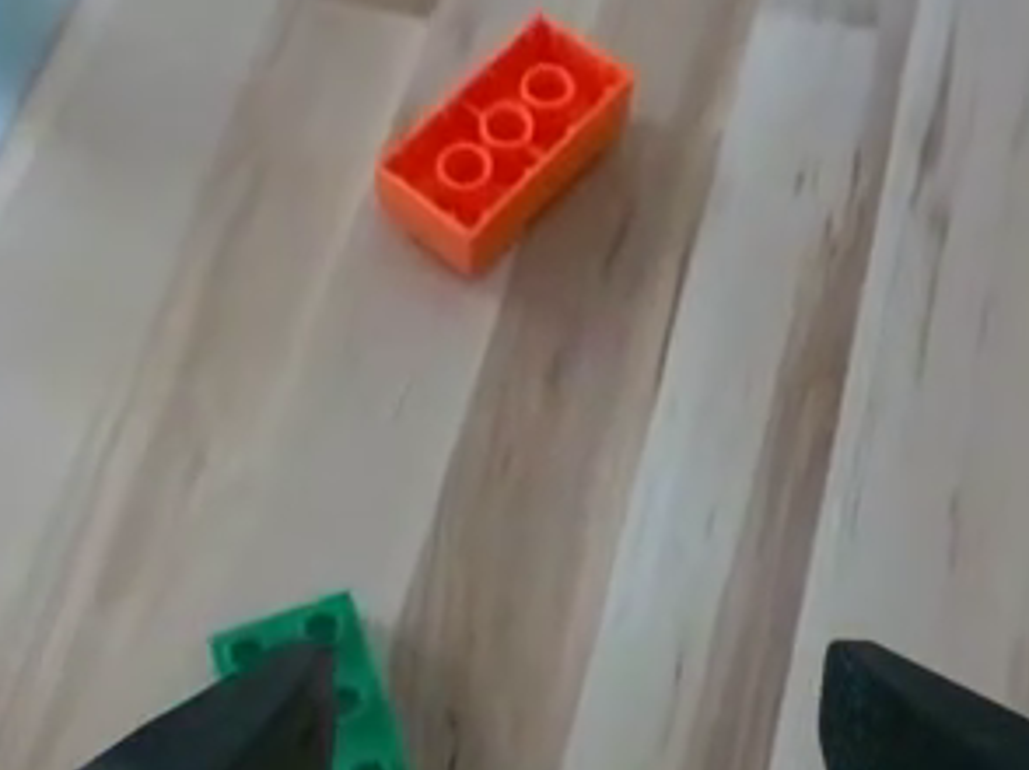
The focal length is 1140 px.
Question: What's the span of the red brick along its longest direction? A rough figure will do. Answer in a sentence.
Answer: In real life, the red brick is about 69 millimeters long.

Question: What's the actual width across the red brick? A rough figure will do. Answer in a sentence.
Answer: Side to side, the width of the red brick is about 37 millimeters.

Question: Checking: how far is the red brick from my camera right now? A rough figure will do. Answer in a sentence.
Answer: In this image, the depth of the red brick is roughly 277 millimeters.

